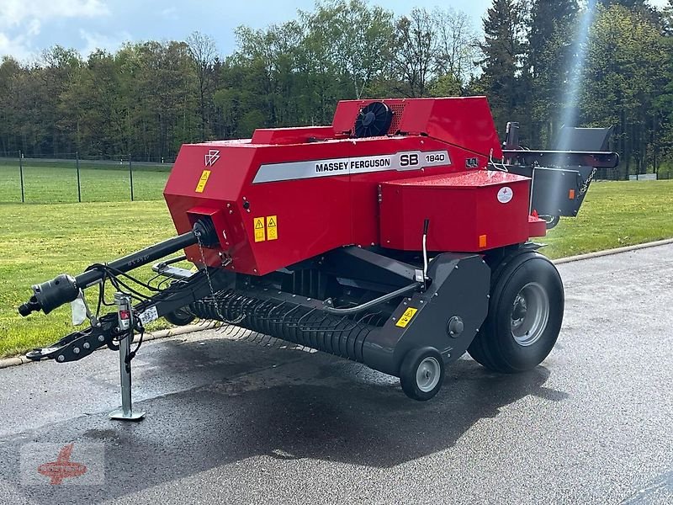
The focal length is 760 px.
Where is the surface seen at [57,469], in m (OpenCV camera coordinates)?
(-1.54, 1.20, 4.19)

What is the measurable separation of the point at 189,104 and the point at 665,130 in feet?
119

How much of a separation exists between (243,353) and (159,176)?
4121 centimetres

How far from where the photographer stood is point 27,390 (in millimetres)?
5402

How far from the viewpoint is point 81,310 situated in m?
4.68

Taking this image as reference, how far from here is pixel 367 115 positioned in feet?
20.7

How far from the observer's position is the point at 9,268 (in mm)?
10297

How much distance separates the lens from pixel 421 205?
5.41 metres

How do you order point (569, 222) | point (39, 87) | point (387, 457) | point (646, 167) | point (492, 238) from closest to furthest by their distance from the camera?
1. point (387, 457)
2. point (492, 238)
3. point (569, 222)
4. point (646, 167)
5. point (39, 87)

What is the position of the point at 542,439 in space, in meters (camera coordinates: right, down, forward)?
(1.26, 1.14, 4.63)

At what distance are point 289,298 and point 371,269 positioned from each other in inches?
24.4

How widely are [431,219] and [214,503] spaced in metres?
2.52

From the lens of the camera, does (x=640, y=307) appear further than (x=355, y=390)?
Yes

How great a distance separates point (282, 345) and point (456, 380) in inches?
63.9

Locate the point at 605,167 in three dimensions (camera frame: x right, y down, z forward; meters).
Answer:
(2.60, -0.83, 7.35)

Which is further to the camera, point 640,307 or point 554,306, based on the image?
point 640,307

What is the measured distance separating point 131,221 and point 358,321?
12284mm

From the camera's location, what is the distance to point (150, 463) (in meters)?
4.27

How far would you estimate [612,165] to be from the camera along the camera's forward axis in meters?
7.27

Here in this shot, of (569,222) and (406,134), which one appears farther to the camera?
(569,222)

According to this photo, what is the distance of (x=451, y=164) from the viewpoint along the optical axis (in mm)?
6102

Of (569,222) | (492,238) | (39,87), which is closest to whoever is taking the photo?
(492,238)

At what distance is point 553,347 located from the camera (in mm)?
6270
